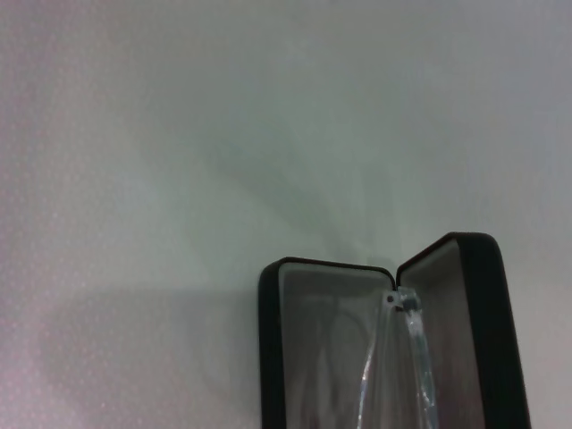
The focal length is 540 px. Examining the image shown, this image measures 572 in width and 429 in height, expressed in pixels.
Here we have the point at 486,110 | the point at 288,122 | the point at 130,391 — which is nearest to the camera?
the point at 130,391

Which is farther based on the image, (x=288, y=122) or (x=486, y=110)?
(x=486, y=110)

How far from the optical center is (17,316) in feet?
0.554

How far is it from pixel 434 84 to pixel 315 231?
0.404 feet

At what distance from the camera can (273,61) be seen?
24.5 centimetres

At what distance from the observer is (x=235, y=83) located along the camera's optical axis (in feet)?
0.762

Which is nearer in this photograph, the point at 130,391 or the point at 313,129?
the point at 130,391

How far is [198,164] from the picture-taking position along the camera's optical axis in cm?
21.3

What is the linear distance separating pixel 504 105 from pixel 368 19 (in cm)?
10.1

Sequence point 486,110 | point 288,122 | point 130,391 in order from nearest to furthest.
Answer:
point 130,391 → point 288,122 → point 486,110

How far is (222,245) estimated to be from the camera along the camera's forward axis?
0.208 metres

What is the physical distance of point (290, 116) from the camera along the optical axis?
24.2 cm

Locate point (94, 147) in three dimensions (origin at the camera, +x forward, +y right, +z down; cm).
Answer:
(19.5, -7.1, -2.5)

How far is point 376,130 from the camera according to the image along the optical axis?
265mm

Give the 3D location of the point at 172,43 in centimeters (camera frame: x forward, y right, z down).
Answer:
(22.1, -4.9, -7.0)

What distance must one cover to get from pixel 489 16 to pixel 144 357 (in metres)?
0.295

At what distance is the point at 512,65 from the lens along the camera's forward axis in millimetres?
341

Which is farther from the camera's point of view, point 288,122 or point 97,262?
point 288,122

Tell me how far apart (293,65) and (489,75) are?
139 mm

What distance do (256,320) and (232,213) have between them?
4.3 cm

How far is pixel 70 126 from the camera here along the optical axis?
192mm

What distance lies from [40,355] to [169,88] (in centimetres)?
10.8

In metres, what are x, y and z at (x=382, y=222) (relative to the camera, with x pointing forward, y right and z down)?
(0.250, 0.042, 0.003)
